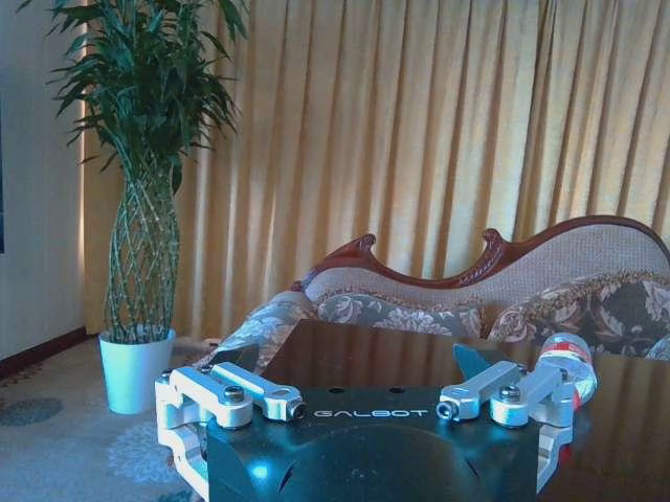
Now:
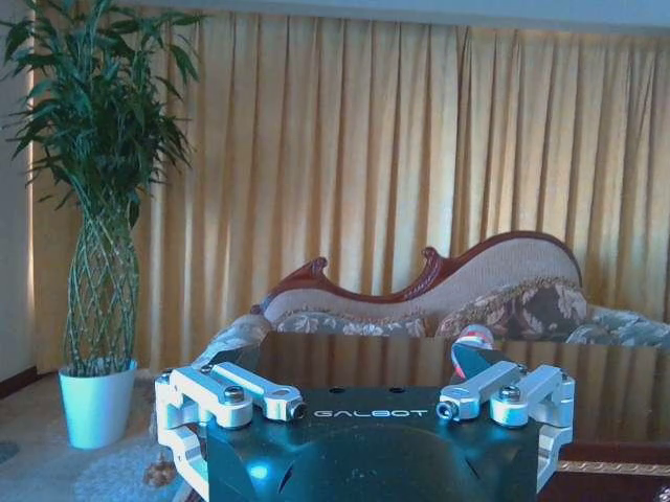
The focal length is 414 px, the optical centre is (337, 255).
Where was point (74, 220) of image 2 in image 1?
[120, 183]
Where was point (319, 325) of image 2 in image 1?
[364, 308]
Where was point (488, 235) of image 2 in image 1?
[559, 219]
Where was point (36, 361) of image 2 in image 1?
[85, 322]
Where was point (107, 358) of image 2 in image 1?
[145, 325]
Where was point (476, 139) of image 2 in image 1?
[554, 109]
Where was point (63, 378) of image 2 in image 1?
[103, 343]
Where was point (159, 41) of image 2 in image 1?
out of view
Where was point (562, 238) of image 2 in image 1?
[650, 226]
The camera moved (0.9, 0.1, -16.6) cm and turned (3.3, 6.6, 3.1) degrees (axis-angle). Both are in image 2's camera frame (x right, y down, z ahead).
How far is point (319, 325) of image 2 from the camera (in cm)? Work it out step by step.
Same point in image 1: (364, 308)
Lens distortion: small
Without the rotation = (364, 308) rotated by (-3.3, -6.6, -3.1) degrees = (320, 332)
Disparity in y = 332 − 325 = 7 px, too small to triangulate
Depth by eye ≈ 181.6 cm
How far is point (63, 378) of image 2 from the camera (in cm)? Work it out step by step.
Same point in image 1: (103, 343)
Lens distortion: small
Without the rotation = (103, 343) rotated by (-3.3, -6.6, -3.1) degrees = (37, 391)
Disparity in x = 37 − 63 = -26 px
Pixels from centre = 37 − 337 = -300 px
Depth = (focal length × move right − pixels from centre × move ahead) ÷ disparity = (414 × 0.9 − (-300) × (-16.6)) ÷ (-26) = (372.6 − 4980) ÷ (-26) = -4607.4 ÷ (-26) = 177.2 cm
